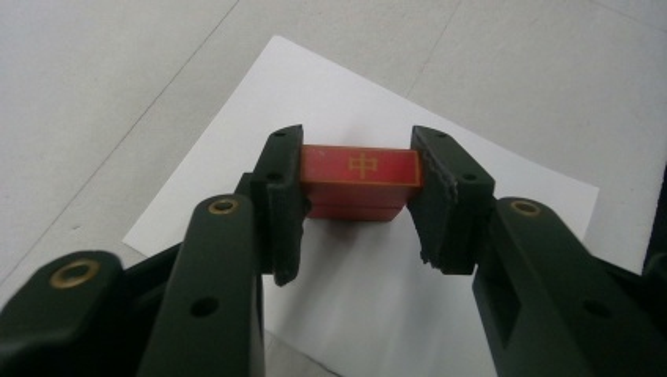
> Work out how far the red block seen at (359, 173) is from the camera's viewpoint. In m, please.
0.097
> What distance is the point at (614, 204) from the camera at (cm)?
13.5
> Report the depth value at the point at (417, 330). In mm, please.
117
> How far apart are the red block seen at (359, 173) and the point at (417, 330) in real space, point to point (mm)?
61
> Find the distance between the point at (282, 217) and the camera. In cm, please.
8.1
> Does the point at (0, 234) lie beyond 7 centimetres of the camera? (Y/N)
Y
